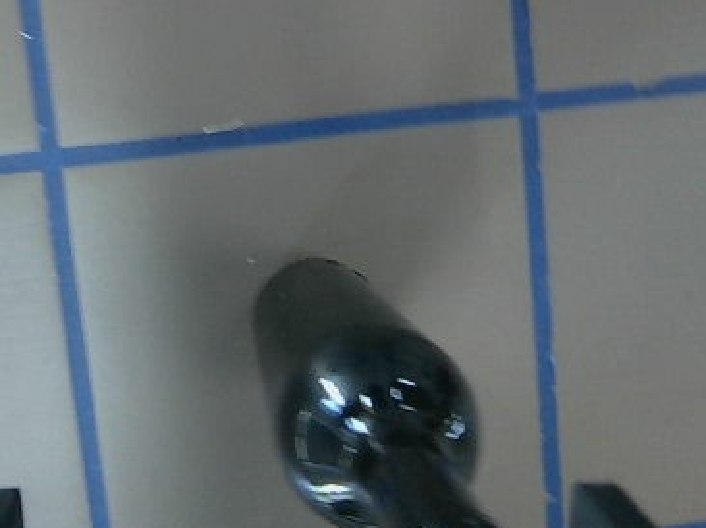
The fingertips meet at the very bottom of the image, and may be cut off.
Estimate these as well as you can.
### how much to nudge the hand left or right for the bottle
Right: 38 mm

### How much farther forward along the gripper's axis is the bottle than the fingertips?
Approx. 132 mm

